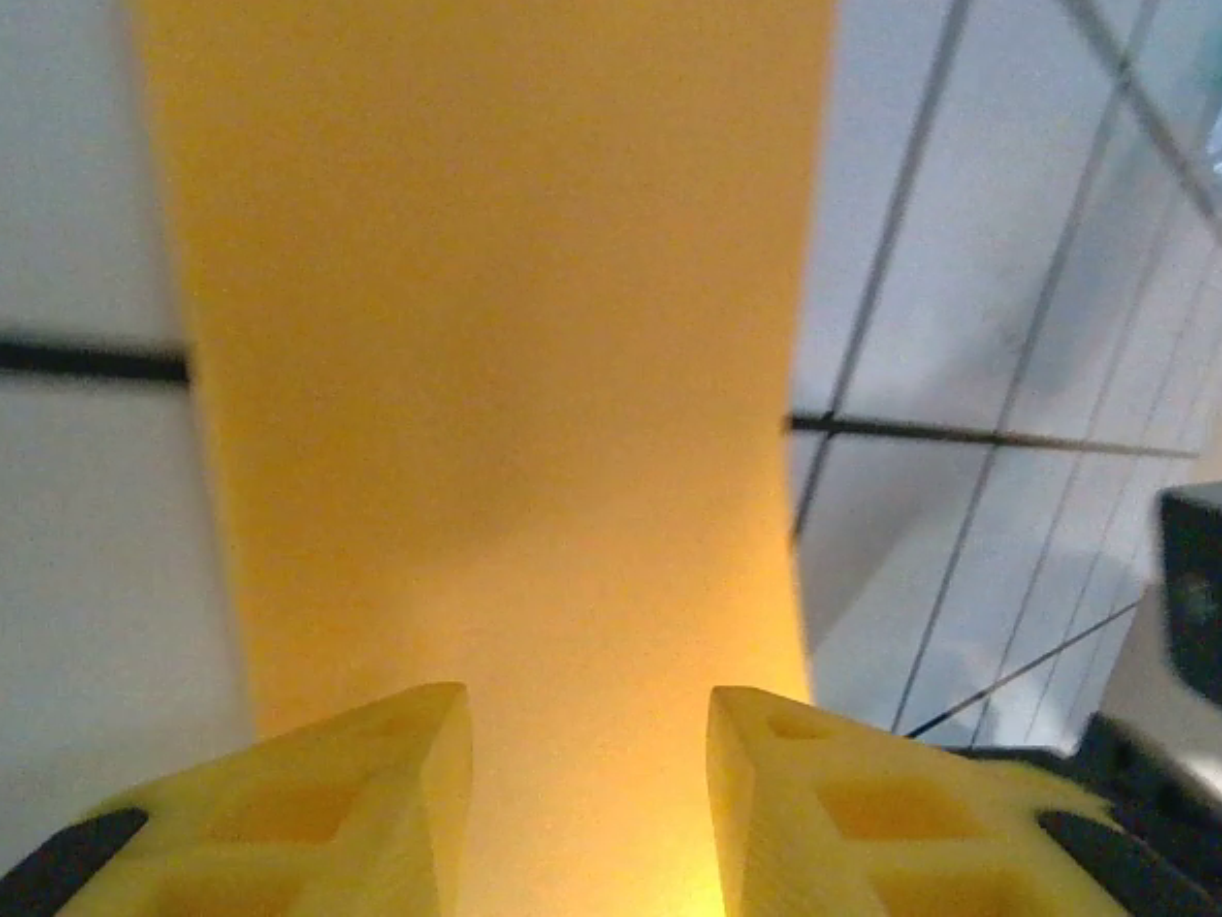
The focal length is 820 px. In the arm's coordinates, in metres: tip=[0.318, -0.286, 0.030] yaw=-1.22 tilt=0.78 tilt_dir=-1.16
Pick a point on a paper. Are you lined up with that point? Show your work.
Paper: pixel (496, 339)
Where the gripper would land, going straight down: (470, 637)
Offset right in the image ≈ 0.007 m
Offset up in the image ≈ 0.039 m
Image right, in the arm's axes = (cos(yaw), sin(yaw)) = (cos(-1.22), sin(-1.22)) = (0.344, -0.939)
Image up, in the arm's axes = (-sin(yaw), cos(yaw)) = (0.939, 0.344)
Move = offset right * image right + offset up * image up = 0.007 * (0.344, -0.939) + 0.039 * (0.939, 0.344) = (0.039, 0.007) m
Goal = tip + move = (0.318, -0.286) + (0.039, 0.007) = (0.357, -0.279) m
Length of the move = sqrt(0.039^2 + 0.007^2) = 0.040 m
Lined up (within 0.02 m)? 0.040 >= 0.02, so no
